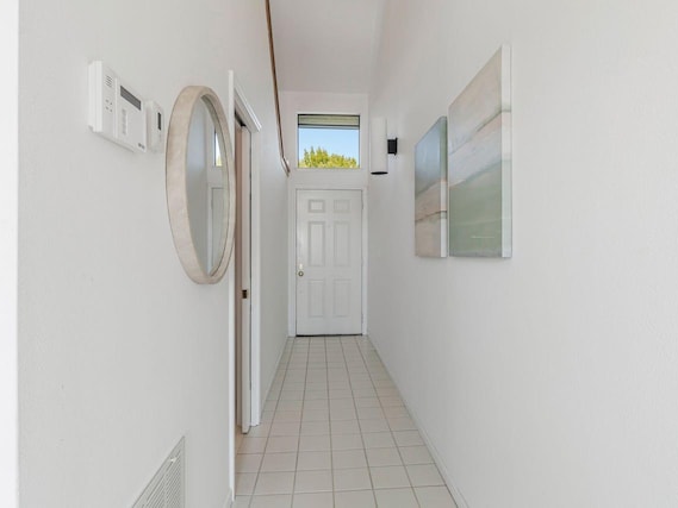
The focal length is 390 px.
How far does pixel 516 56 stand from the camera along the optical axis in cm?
124

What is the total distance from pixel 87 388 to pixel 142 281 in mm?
290

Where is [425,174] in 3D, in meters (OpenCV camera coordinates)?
(0.53, -0.48, 2.34)

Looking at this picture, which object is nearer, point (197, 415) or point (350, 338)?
point (197, 415)

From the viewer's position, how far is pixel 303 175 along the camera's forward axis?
5225 mm

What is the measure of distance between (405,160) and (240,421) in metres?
2.28

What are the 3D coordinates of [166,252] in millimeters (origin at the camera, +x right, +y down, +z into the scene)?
(-476, -3, 1098)

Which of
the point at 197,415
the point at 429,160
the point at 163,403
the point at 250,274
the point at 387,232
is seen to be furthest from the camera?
the point at 387,232

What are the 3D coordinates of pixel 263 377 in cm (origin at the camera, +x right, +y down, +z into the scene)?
(-55, 91, 291)

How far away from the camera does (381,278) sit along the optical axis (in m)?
4.17

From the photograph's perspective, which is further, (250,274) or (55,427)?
(250,274)

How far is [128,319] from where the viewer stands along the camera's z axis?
34.9 inches

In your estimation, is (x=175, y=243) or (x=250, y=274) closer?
(x=175, y=243)

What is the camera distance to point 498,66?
4.29ft

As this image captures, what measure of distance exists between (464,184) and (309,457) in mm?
1714

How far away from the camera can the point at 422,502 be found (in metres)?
1.82

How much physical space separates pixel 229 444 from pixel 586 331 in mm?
1605

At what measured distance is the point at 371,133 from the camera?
3.78 metres

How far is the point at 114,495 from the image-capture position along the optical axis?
817 millimetres

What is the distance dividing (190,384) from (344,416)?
5.59 ft

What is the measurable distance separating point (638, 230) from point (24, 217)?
3.48ft

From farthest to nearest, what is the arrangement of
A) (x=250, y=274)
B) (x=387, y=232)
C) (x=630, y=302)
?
1. (x=387, y=232)
2. (x=250, y=274)
3. (x=630, y=302)

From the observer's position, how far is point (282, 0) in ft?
12.8
